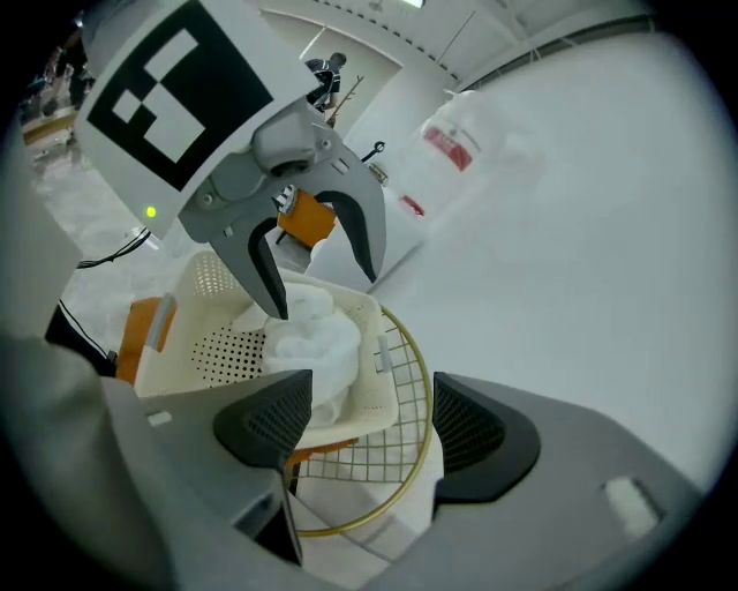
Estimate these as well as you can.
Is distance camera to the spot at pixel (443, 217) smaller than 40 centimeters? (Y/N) N
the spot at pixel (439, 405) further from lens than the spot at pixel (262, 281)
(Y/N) N
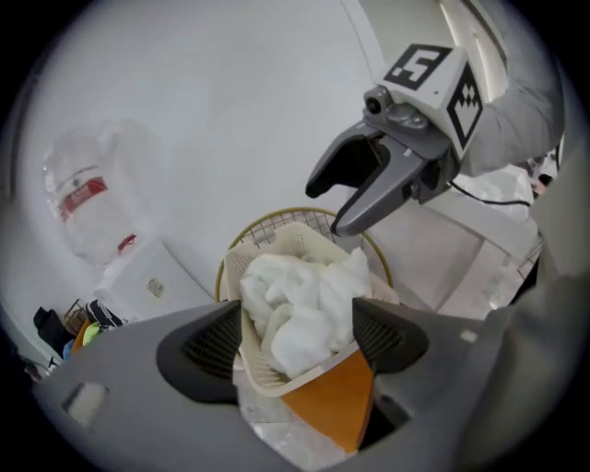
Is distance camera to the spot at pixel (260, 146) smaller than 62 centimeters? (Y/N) Y
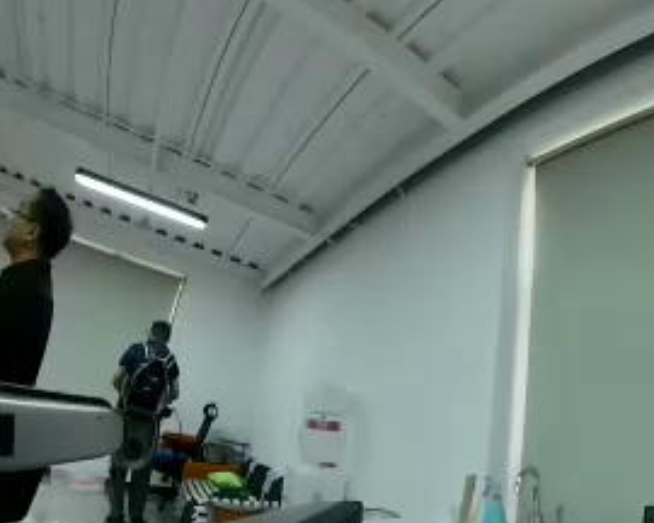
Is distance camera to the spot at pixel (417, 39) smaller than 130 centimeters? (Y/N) N
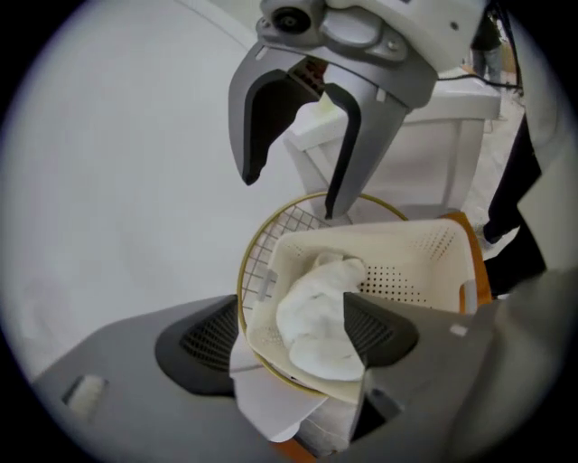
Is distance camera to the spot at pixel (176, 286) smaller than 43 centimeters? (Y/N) Y
